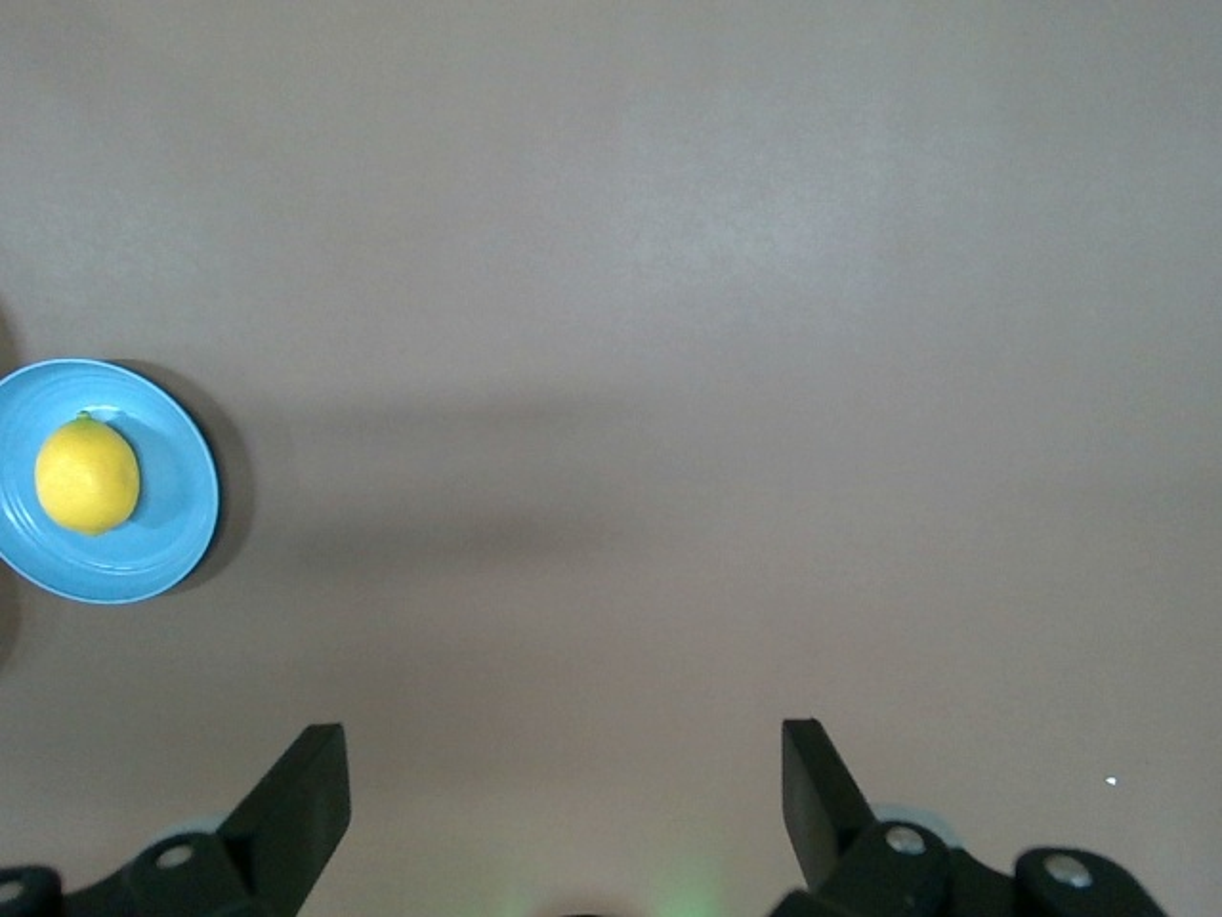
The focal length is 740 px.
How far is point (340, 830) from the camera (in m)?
0.144
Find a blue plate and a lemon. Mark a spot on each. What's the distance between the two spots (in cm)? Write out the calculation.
Blue plate: at (146, 554), depth ≈ 59.5 cm
Lemon: at (86, 472), depth ≈ 53.5 cm
Difference across the image ≈ 6.8 cm
Depth difference = 59.5 − 53.5 = 6.0 cm
Distance = √(difference across the image² + depth difference²) = √(6.8² + 6.0²) = 9.1 cm
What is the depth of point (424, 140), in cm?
54.3
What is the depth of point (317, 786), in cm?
13.3
